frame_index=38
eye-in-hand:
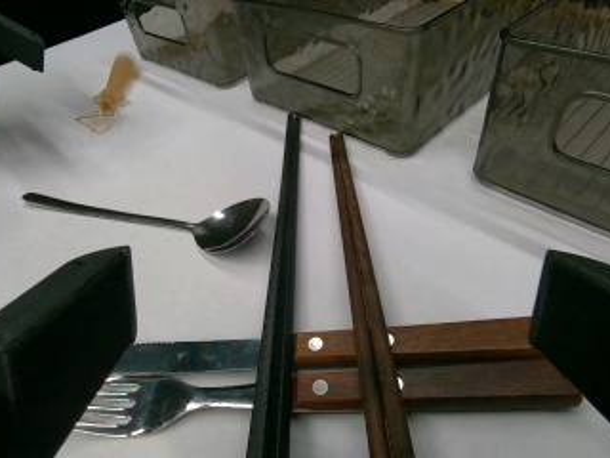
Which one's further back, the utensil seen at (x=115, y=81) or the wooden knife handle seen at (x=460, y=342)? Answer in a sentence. The utensil is the more distant one.
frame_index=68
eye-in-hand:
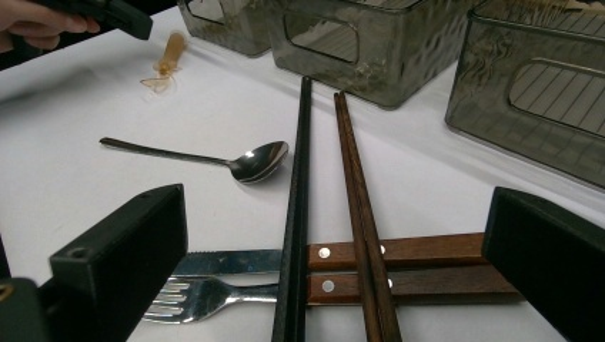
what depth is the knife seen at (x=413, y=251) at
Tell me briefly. Roughly 151 mm.
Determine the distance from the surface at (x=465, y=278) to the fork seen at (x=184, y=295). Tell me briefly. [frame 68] Estimated: 135 mm.
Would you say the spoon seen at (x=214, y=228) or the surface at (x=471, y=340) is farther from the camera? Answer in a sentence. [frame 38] The spoon seen at (x=214, y=228) lies farther out.
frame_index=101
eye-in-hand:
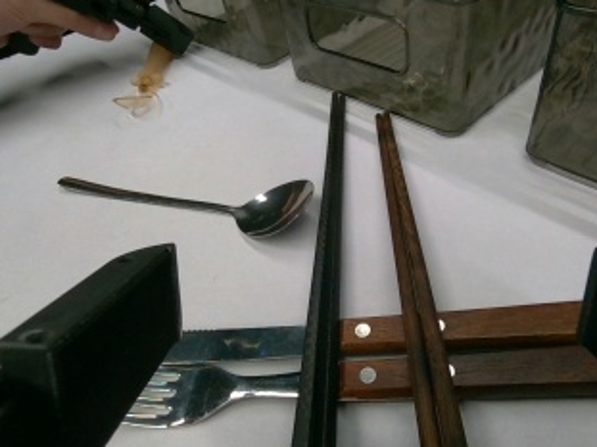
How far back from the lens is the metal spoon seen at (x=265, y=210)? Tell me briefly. 213 mm from the camera.
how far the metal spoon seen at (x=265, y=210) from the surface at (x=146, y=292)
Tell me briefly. Looks like 137 mm.
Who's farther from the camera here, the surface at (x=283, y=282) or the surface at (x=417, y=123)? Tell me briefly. The surface at (x=417, y=123), I'd say.
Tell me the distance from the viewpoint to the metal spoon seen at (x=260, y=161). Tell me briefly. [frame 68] Looks like 209 mm.
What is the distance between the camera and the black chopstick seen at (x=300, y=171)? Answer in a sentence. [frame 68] That's 207 mm.
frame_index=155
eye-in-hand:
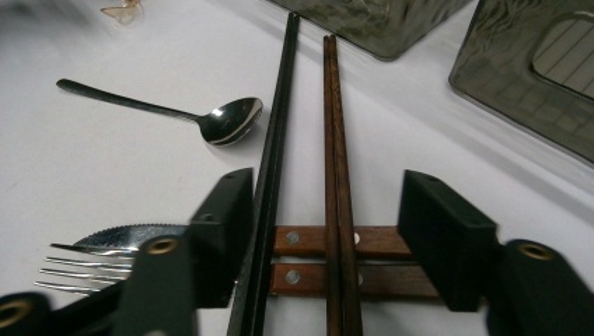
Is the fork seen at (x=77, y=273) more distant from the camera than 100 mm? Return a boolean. True
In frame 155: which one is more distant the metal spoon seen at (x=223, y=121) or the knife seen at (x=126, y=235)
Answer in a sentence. My answer is the metal spoon.
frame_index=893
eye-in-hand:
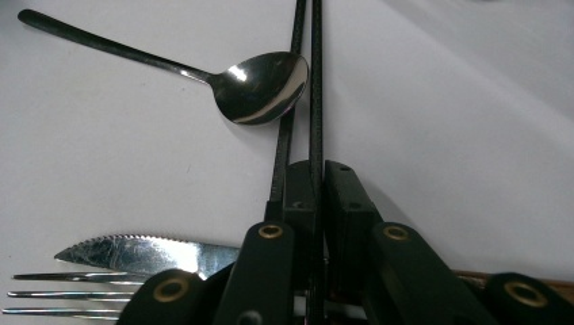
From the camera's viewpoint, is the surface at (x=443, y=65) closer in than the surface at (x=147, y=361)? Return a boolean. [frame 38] False
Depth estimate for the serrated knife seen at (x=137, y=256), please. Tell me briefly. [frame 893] Looks like 111 mm.
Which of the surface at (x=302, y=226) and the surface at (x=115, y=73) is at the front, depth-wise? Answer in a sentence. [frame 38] The surface at (x=302, y=226) sits closer.
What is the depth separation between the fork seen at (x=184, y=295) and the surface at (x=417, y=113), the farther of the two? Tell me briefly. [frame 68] 83 mm, approximately.
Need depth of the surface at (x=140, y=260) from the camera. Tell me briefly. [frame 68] Approximately 68 mm.
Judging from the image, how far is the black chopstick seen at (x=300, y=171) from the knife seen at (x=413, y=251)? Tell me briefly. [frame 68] Best guess: 87 mm.
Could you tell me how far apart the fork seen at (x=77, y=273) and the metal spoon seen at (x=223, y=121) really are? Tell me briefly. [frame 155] Best guess: 110 mm.
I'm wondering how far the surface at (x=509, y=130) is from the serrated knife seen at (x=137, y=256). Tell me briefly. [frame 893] roughly 151 mm
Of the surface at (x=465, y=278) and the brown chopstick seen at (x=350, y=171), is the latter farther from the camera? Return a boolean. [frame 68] True
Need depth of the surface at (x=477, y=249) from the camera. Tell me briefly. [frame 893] Roughly 100 mm from the viewpoint.
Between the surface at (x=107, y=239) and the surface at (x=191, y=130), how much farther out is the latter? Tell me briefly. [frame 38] By about 76 mm.
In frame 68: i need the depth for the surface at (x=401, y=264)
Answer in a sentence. That's 151 mm.
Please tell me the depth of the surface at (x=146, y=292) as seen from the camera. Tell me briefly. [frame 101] Around 78 mm.
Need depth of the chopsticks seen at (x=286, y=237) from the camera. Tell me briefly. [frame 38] Looks like 212 mm.
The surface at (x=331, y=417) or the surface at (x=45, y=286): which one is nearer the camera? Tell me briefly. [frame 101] Should be the surface at (x=331, y=417).
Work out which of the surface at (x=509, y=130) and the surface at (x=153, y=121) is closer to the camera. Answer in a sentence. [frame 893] The nearer one is the surface at (x=509, y=130).
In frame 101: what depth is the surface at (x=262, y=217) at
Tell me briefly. 210 mm.
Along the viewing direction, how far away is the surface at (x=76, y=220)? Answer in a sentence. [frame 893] Its depth is about 124 mm.
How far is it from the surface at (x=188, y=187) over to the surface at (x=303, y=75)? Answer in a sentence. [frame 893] They're about 65 mm apart.
